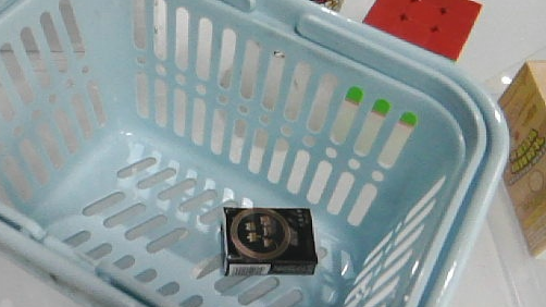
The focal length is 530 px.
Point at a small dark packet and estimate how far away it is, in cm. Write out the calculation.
Position in the image: (268, 240)
Edges: (221, 241), (314, 241)
Size in the image = 314 - 221 = 93 px
Actual size ~ 7.4 cm
Depth = focal length * actual size / size in the image = 530 * 7.4 / 93 = 42.2 cm
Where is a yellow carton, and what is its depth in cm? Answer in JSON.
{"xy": [543, 157], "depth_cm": 44.4}
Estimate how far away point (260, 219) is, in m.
0.427
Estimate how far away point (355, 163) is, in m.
0.392
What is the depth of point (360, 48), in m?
0.324
